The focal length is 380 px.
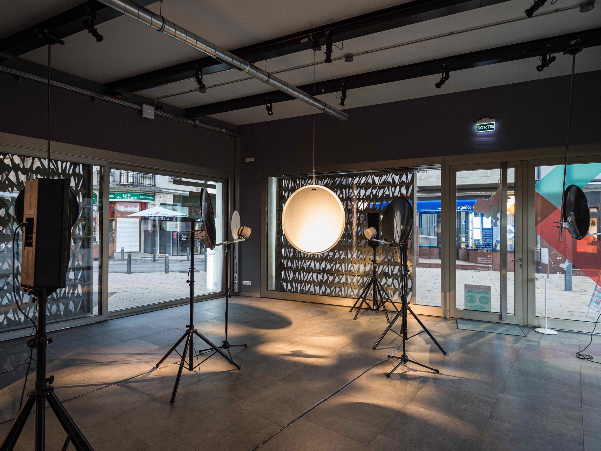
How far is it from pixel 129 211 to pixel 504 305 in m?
5.88

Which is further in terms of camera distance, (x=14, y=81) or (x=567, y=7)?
(x=14, y=81)

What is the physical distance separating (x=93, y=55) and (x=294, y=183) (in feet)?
12.8

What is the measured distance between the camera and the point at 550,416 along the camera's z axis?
290cm

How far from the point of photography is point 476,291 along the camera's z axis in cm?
583

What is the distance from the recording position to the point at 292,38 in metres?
4.08

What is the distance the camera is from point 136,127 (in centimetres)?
578

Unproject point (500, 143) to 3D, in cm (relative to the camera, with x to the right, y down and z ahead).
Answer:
(291, -119, 561)

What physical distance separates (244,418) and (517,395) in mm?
2306

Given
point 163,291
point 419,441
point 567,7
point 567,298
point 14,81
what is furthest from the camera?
point 163,291

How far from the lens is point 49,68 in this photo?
351cm

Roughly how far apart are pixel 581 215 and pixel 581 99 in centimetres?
176

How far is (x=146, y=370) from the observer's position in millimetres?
3592

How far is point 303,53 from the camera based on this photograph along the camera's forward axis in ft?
15.0

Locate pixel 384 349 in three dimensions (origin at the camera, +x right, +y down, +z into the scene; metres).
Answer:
(0.97, 1.43, 4.39)

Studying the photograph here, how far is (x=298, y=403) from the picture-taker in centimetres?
301

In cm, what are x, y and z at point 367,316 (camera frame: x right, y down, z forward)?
(106, 144, 600)

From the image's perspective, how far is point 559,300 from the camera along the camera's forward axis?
5.32m

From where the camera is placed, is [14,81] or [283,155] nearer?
[14,81]

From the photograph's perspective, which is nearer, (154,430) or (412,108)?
(154,430)

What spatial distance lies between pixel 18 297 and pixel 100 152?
216cm

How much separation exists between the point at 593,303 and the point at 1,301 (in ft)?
24.8

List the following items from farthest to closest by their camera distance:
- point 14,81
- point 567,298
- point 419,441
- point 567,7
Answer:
point 567,298, point 14,81, point 567,7, point 419,441
